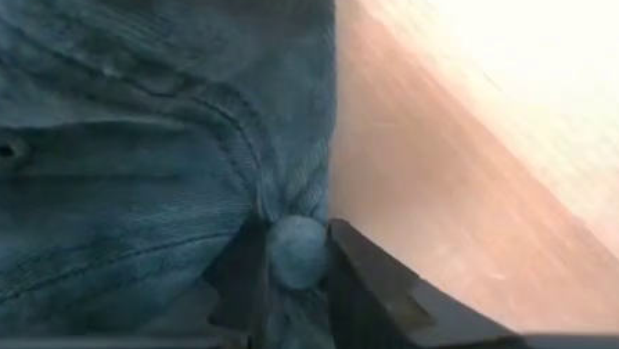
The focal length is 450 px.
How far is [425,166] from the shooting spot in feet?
0.369

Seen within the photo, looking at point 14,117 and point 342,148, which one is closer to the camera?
point 14,117

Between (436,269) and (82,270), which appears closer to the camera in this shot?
(82,270)

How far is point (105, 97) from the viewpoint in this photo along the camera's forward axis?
0.295 ft

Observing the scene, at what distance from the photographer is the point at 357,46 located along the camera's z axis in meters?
0.104

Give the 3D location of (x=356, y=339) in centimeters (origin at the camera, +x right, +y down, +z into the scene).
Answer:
(0.7, 2.6, 7.3)

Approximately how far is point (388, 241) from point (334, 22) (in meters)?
0.059

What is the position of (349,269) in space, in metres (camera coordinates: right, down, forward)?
(0.007, 0.016, 0.078)

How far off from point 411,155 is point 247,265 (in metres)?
0.054

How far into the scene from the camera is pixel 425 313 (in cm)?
6.4

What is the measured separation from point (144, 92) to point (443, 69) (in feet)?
0.215

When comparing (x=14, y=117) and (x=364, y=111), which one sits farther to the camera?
(x=364, y=111)

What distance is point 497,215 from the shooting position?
11.5 centimetres

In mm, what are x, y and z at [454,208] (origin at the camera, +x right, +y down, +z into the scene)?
(36, 8, 116)

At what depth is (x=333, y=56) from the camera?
98 mm

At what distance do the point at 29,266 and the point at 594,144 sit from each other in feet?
0.415

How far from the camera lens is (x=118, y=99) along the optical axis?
0.090 metres

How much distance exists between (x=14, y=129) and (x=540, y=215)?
4.72 inches

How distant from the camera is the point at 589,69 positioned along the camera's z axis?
99mm

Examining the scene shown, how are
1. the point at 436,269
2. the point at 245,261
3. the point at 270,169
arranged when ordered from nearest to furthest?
1. the point at 245,261
2. the point at 270,169
3. the point at 436,269

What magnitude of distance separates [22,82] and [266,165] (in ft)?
0.177

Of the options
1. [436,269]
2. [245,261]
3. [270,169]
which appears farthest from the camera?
[436,269]

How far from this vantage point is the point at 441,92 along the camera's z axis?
0.105m
